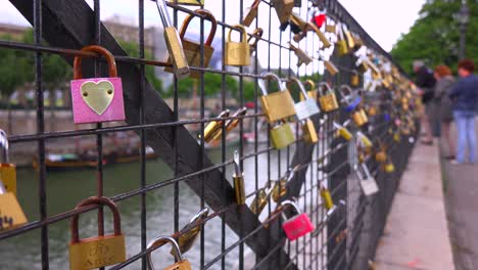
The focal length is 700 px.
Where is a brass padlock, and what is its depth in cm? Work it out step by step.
Position in the image: (195, 46)
Endpoints: (191, 77), (204, 9)
Size in the image = √((204 − 191)² + (77 − 9)²) = 69 px
Real size ≈ 6.8 cm
Depth = focal length × real size ÷ size in the image = 700 × 6.8 ÷ 69 = 69.0 cm
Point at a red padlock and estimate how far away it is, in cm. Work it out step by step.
Position in the image: (296, 223)
Endpoints: (288, 199), (300, 236)
Size in the image = √((300 − 288)² + (236 − 199)²) = 39 px
Real size ≈ 5.2 cm
Depth = focal length × real size ÷ size in the image = 700 × 5.2 ÷ 39 = 93.3 cm
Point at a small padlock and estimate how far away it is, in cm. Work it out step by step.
Position in the image: (97, 92)
Endpoints: (94, 45), (99, 122)
Size in the image = √((99 − 94)² + (122 − 45)²) = 77 px
Real size ≈ 6.1 cm
Depth = focal length × real size ÷ size in the image = 700 × 6.1 ÷ 77 = 55.5 cm
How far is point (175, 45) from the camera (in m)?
0.622
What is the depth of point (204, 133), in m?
0.756
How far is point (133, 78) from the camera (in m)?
0.650
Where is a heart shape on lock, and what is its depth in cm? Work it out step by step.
Position in the image: (97, 95)
Endpoints: (81, 86), (110, 102)
Size in the image = √((110 − 81)² + (102 − 86)²) = 33 px
Real size ≈ 2.7 cm
Depth = focal length × real size ÷ size in the image = 700 × 2.7 ÷ 33 = 57.3 cm
